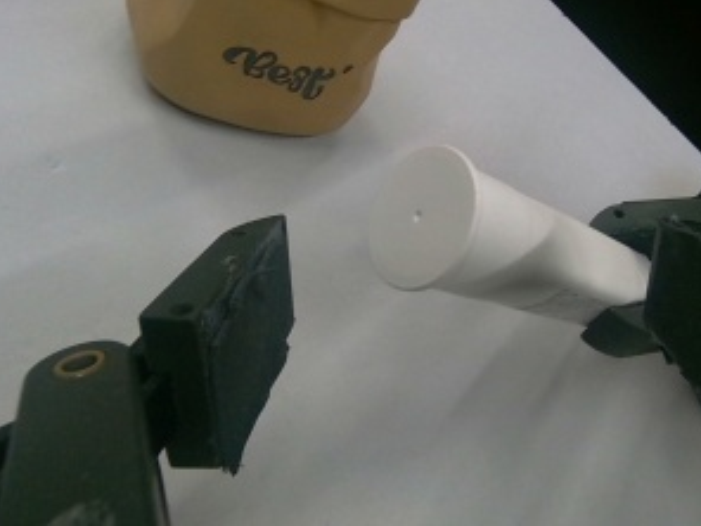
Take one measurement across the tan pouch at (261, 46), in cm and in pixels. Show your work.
Physical span ~ 7.7 cm
Edge pixels: (138, 46), (384, 46)
Span in the image = 384 - 138 = 246 px
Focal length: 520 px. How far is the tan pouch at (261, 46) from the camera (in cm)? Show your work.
Depth = focal length * physical span / span in the image = 520 * 7.7 / 246 = 16.3 cm
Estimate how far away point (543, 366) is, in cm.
20.0
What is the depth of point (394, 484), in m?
0.145
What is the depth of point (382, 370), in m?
0.162
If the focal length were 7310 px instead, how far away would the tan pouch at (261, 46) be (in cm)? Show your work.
Depth = focal length * physical span / span in the image = 7310 * 7.7 / 246 = 228.8 cm
